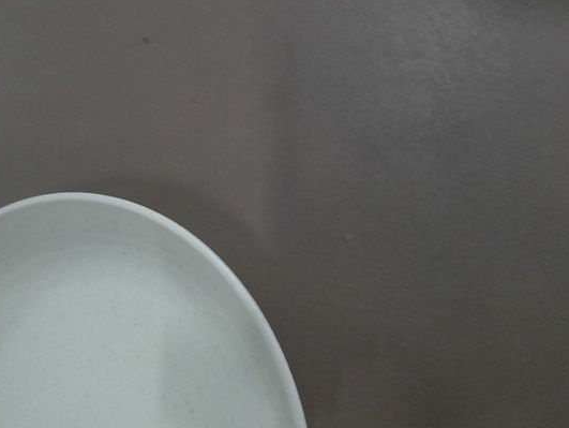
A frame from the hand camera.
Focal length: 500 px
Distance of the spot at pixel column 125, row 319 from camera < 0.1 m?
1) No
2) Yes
1) No
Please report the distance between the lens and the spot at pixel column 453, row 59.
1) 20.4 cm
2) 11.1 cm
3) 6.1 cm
1) 20.4 cm
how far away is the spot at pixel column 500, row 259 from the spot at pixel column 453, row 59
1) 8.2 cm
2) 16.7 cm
1) 8.2 cm
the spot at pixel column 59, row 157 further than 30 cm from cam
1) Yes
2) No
2) No
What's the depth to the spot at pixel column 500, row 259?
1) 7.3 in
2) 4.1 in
1) 7.3 in
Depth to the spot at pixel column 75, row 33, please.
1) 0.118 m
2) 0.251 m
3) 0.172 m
2) 0.251 m
